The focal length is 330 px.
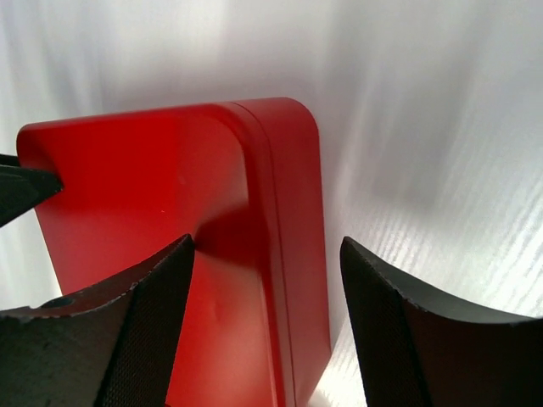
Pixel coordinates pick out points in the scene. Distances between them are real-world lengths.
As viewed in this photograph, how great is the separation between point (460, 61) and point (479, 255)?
87mm

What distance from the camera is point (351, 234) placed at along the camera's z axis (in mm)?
183

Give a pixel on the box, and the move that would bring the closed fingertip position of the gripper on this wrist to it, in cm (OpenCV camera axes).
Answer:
[153,186], offset (-5.2, -2.5, 0.3)

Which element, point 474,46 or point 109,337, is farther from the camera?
point 474,46

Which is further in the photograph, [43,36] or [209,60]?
[43,36]

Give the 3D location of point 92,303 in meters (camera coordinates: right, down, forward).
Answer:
(-0.040, 0.022, 0.073)

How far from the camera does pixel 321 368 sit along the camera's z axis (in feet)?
0.65

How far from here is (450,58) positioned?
0.14 m

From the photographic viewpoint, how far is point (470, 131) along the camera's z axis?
0.14m

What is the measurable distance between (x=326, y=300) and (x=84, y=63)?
9.64 inches

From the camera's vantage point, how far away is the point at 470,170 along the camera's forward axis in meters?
0.14

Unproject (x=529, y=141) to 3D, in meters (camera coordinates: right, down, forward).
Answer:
(0.103, -0.025, 0.131)

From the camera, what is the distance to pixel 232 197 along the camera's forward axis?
0.13m

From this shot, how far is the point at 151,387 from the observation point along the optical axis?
0.10 m

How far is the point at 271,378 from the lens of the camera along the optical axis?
0.494 ft

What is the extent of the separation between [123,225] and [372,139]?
13.5 centimetres

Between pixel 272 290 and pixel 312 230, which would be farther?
pixel 312 230

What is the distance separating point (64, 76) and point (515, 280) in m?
0.33
